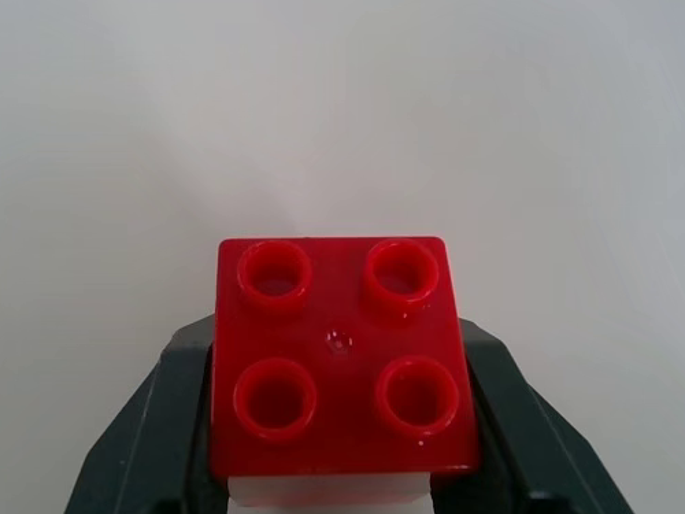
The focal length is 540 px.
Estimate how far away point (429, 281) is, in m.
0.071
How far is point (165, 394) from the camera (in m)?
0.067
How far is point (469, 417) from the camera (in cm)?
6.6
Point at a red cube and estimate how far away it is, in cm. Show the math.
Pixel: (344, 405)
Edge pixels: (213, 372), (466, 369)
Size in the image = sqrt((466 - 213)**2 + (372 - 369)**2) = 253 px
Real size ~ 3.2 cm
Depth = focal length * real size / size in the image = 540 * 3.2 / 253 = 6.8 cm
